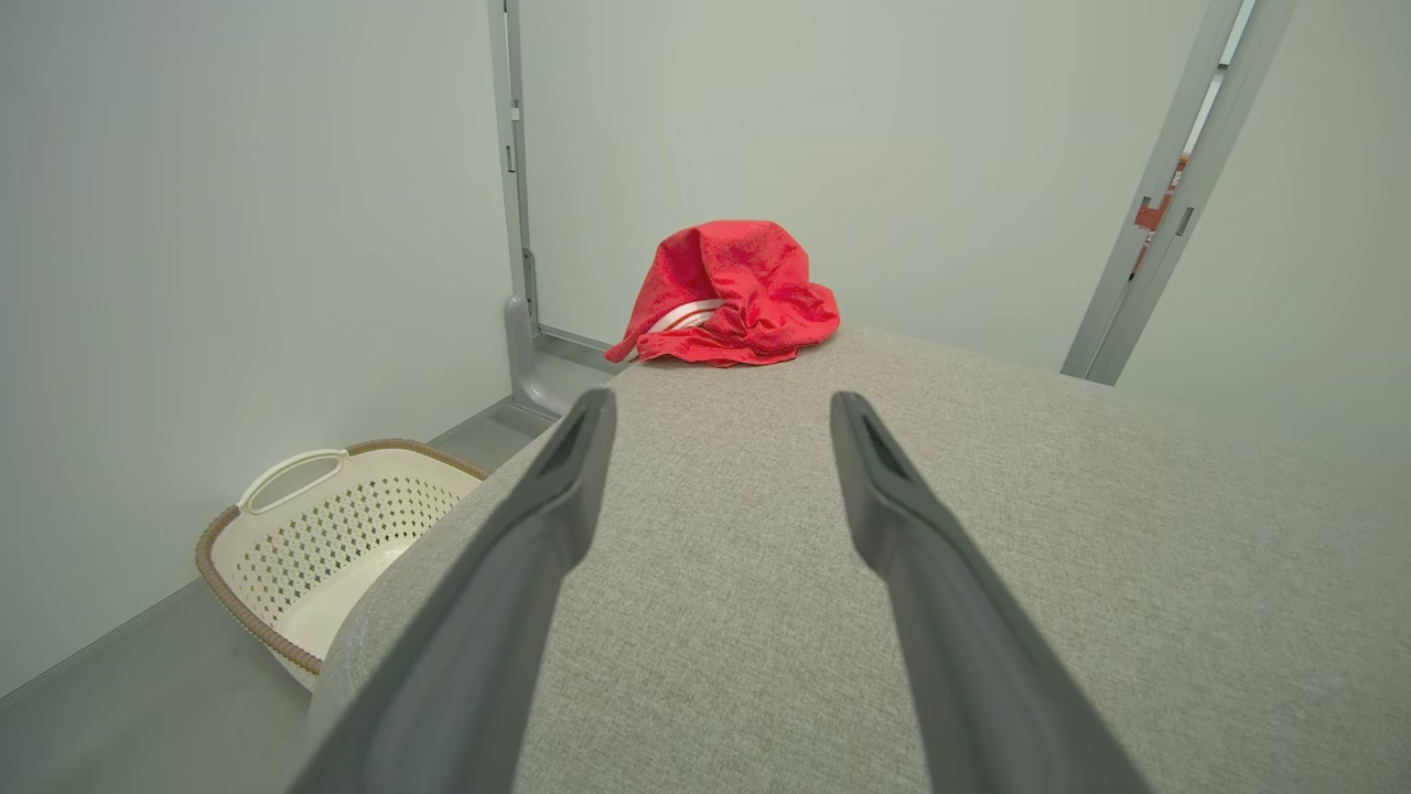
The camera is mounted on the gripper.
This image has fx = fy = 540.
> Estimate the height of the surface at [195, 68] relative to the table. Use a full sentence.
Measured up from the table, the surface at [195, 68] is at 196 mm.
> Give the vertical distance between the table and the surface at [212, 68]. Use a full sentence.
Measured up from the table, the surface at [212, 68] is at 195 mm.
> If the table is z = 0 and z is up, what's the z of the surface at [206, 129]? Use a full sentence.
The surface at [206, 129] is 149 mm above the table.
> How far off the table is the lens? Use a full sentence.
The camera is 224 mm above the table.
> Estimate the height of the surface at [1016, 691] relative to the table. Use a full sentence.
The surface at [1016, 691] is 168 mm above the table.
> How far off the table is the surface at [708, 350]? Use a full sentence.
Measured up from the table, the surface at [708, 350] is at 0 mm.
